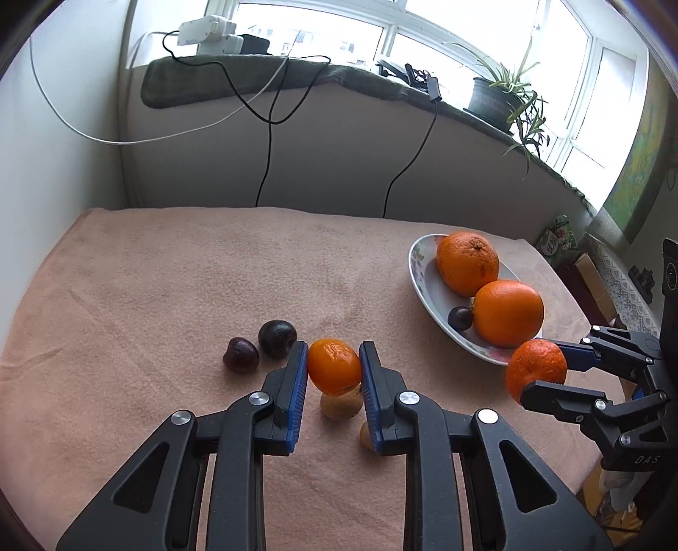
Input: Report the depth value at the spot at (x=429, y=424).
Options: 6.5 cm | 1.7 cm | 3.3 cm
Output: 6.5 cm
Input: Checking: how far is the spot at (x=374, y=334) from my camera right now?
Options: 21.1 cm | 7.5 cm | 4.5 cm | 12.6 cm
Output: 21.1 cm
Input: Is the spot at (x=502, y=433) set back farther from the camera than the spot at (x=506, y=374)?
Options: No | Yes
Output: No
